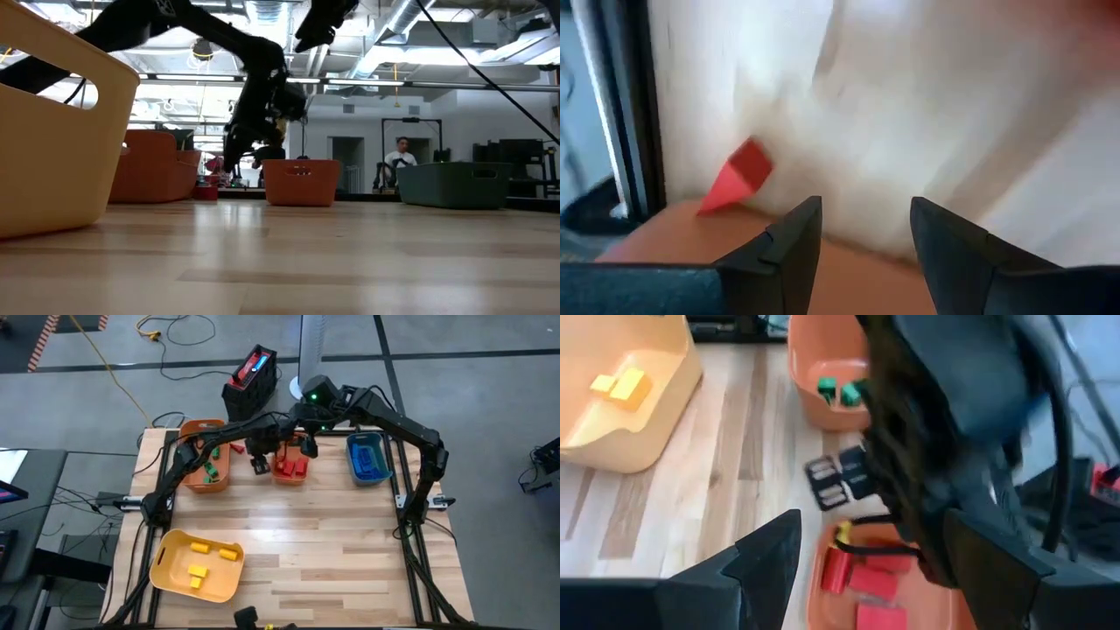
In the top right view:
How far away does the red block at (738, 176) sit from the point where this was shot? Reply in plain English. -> In this image, the depth of the red block at (738, 176) is roughly 16.2 cm.
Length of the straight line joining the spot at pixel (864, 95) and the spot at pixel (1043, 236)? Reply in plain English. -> The estimated distance from the spot at pixel (1043, 236) to the spot at pixel (864, 95) is 15.1 cm.
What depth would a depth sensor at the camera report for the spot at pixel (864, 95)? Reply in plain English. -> The spot at pixel (864, 95) has a depth from the camera of 15.2 cm.
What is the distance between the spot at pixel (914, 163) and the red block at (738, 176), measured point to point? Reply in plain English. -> A string stretched from the spot at pixel (914, 163) to the red block at (738, 176) would measure 10.4 cm.
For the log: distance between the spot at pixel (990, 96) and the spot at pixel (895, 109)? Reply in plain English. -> Measured in 3D, the distance from the spot at pixel (990, 96) to the spot at pixel (895, 109) is 4.6 cm.
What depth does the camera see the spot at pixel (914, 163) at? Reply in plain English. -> The spot at pixel (914, 163) lies at roughly 17.1 cm from the camera.
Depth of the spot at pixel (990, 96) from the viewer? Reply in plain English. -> In this image, the depth of the spot at pixel (990, 96) is roughly 13.8 cm.
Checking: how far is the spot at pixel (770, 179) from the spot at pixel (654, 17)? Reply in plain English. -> A straight line from the spot at pixel (770, 179) to the spot at pixel (654, 17) would be 11.6 cm long.
